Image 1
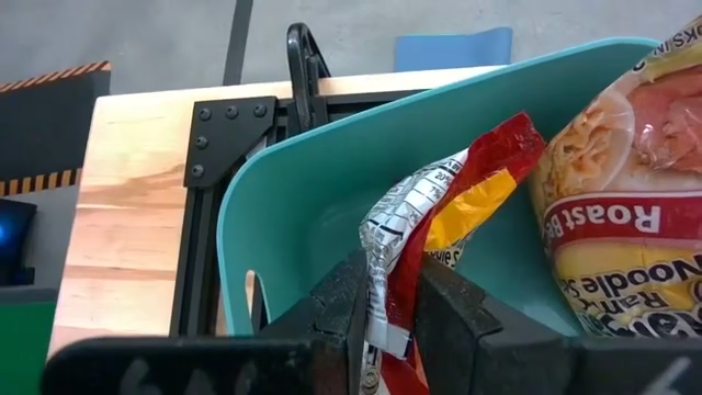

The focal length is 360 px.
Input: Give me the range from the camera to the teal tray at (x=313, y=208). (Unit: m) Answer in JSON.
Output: {"answer_m": 0.210}
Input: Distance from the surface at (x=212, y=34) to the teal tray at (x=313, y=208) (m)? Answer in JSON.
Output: {"answer_m": 1.364}
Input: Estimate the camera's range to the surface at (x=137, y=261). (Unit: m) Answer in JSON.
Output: {"answer_m": 0.253}
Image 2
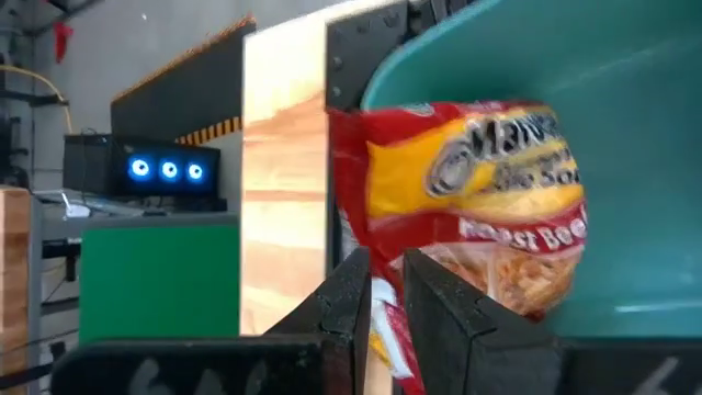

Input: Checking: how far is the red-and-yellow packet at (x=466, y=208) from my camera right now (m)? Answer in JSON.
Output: {"answer_m": 0.129}
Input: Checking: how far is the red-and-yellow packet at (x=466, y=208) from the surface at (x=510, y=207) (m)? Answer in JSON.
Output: {"answer_m": 0.019}
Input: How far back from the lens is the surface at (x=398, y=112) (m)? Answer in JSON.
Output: {"answer_m": 0.106}
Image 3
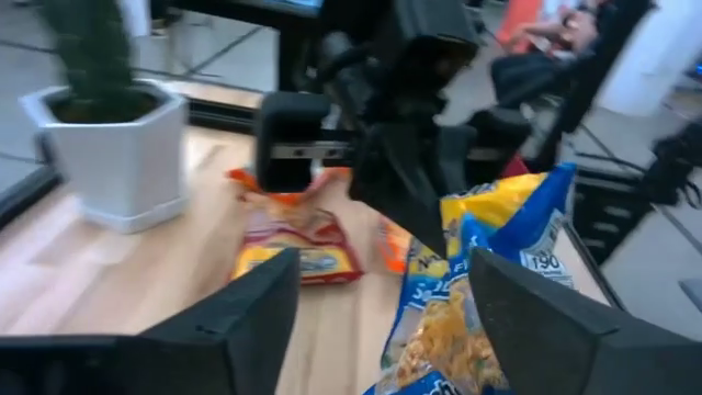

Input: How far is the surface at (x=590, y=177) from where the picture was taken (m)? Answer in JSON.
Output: {"answer_m": 0.679}
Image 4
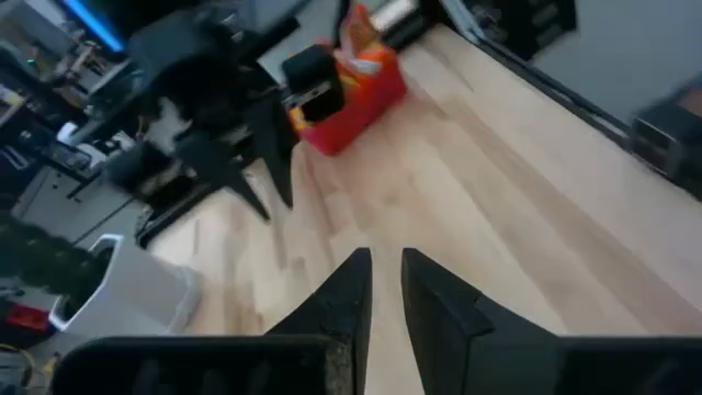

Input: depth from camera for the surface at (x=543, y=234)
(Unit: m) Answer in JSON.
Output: {"answer_m": 0.327}
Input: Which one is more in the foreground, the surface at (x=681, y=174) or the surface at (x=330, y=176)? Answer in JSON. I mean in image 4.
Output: {"answer": "surface at (x=681, y=174)"}
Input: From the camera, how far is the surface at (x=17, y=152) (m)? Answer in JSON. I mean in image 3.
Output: {"answer_m": 1.800}
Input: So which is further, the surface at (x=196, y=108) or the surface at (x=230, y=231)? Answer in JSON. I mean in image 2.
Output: {"answer": "surface at (x=196, y=108)"}
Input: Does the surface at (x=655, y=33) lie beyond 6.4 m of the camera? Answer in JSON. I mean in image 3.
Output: {"answer": false}
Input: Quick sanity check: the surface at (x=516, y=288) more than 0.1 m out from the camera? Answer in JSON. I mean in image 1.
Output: {"answer": true}
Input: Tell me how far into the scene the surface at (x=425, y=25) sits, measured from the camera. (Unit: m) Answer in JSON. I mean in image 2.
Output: {"answer_m": 0.197}
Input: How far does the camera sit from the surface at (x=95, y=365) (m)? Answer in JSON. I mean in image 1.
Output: {"answer_m": 0.036}
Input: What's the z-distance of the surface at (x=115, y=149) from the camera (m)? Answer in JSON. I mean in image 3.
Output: {"answer_m": 0.349}
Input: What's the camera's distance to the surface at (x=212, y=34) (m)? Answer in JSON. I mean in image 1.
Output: {"answer_m": 1.313}
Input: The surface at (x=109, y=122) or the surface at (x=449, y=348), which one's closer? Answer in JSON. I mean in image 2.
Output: {"answer": "surface at (x=449, y=348)"}
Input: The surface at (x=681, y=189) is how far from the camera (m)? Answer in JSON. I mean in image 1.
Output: {"answer_m": 0.107}
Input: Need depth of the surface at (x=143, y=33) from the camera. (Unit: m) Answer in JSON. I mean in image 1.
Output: {"answer_m": 1.395}
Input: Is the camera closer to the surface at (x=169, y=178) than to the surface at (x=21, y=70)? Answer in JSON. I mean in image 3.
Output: {"answer": true}
